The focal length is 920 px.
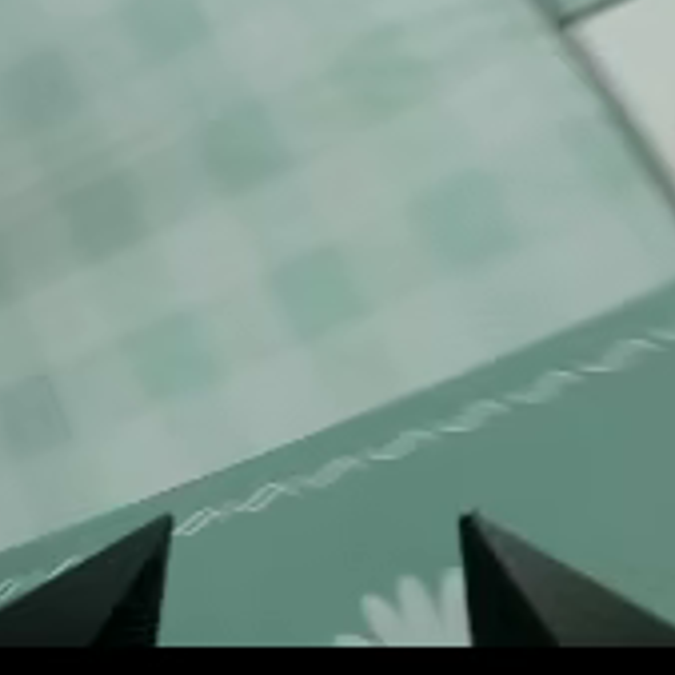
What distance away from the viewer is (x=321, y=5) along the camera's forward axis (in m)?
0.455

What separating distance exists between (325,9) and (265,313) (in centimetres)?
15.4

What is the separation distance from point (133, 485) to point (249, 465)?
0.188ft

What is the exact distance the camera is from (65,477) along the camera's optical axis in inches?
17.15

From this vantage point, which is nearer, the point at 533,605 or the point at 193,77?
the point at 533,605

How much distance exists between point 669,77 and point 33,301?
317 mm

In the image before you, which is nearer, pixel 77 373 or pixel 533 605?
pixel 533 605

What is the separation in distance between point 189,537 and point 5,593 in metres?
0.096

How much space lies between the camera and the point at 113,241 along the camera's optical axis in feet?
1.481

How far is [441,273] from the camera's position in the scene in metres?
0.421

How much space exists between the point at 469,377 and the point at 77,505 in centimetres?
19.5

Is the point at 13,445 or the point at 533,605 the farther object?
the point at 13,445

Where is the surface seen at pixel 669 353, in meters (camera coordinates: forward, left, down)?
(0.400, -0.143, 0.007)

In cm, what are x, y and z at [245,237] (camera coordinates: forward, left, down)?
(44.0, 4.4, -4.8)

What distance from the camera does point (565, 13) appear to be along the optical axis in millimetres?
433

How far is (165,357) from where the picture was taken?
43.6 cm

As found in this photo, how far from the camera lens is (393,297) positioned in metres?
0.423

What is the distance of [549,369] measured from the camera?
16.01 inches

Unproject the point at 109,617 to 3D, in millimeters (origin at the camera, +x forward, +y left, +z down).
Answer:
(148, 37, 46)

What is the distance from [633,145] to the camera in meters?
0.418

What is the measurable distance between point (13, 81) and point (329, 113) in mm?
171
